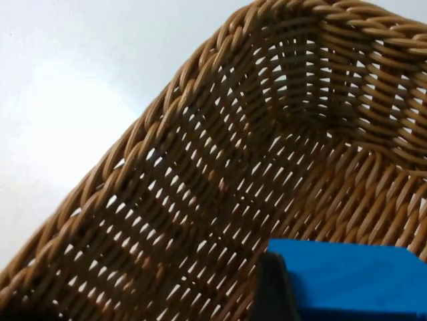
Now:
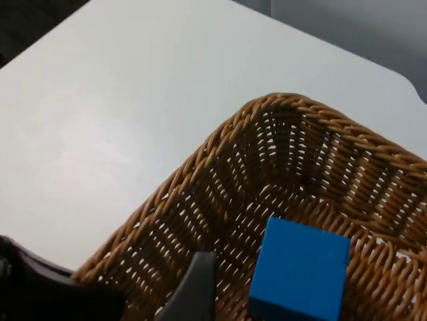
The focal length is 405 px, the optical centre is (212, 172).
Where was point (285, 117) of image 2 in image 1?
[296, 26]
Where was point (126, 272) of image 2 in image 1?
[68, 284]
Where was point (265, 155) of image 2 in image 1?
[271, 91]
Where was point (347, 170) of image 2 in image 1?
[397, 97]
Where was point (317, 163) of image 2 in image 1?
[350, 94]
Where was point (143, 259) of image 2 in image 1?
[95, 262]
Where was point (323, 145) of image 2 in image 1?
[358, 64]
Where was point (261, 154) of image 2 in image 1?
[265, 91]
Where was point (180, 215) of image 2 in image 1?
[149, 189]
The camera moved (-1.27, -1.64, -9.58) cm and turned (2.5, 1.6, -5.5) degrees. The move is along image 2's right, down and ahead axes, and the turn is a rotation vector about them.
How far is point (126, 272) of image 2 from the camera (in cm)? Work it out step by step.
Match in image 1: (68, 284)
Lens distortion: small
Corrected for the turn = (68, 284) rotated by (-2.5, -1.6, 5.5) degrees = (42, 289)
Disparity in x = 42 - 126 = -84 px
Pixels from centre = 42 - 212 = -170 px
Depth = (focal length * move right - pixels from centre * move ahead) / disparity = (405 * (-1.27) - (-170) * (-9.58)) / (-84) = (-514.35 - 1628.6) / (-84) = -2142.95 / (-84) = 25.5 cm
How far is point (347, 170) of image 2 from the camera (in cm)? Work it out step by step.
Match in image 1: (397, 97)
Lens distortion: small
Corrected for the turn = (397, 97) rotated by (-2.5, -1.6, 5.5) degrees = (388, 133)
Disparity in x = 388 - 347 = 41 px
Pixels from centre = 388 - 212 = 176 px
Depth = (focal length * move right - pixels from centre * move ahead) / disparity = (405 * (-1.27) - 176 * (-9.58)) / 41 = (-514.35 - (-1686.08)) / 41 = 1171.73 / 41 = 28.6 cm
